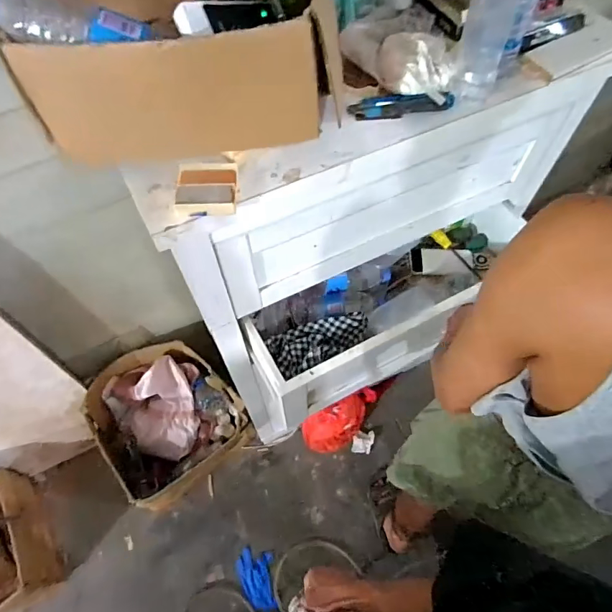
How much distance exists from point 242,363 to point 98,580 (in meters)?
1.00

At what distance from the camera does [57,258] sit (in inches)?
42.13

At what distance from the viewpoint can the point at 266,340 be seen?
0.81 m

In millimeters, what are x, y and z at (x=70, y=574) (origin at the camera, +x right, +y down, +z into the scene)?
(-770, 885, 1361)

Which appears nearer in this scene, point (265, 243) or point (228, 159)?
point (228, 159)

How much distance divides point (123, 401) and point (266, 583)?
75.8 cm

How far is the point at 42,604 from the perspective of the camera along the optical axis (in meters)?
1.29

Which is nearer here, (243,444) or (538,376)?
(538,376)

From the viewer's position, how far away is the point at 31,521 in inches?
53.24

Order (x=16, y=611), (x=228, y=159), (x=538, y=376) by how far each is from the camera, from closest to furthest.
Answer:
1. (x=538, y=376)
2. (x=228, y=159)
3. (x=16, y=611)

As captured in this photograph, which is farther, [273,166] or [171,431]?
[171,431]

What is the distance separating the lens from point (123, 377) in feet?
4.68

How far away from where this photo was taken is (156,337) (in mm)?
1456

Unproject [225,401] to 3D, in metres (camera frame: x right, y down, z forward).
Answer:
(-0.260, 0.318, 1.389)

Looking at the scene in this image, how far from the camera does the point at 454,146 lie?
2.268ft

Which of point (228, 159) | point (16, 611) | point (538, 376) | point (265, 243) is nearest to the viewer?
point (538, 376)

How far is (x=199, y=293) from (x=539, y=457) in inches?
20.59

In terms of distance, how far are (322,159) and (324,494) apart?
1.26 metres

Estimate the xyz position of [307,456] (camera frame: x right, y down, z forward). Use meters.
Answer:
(0.005, 0.560, 1.539)

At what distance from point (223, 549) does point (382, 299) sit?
3.376 feet

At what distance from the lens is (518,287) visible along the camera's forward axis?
0.36 meters

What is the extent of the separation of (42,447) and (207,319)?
1108 mm

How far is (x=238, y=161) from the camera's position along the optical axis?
0.55m
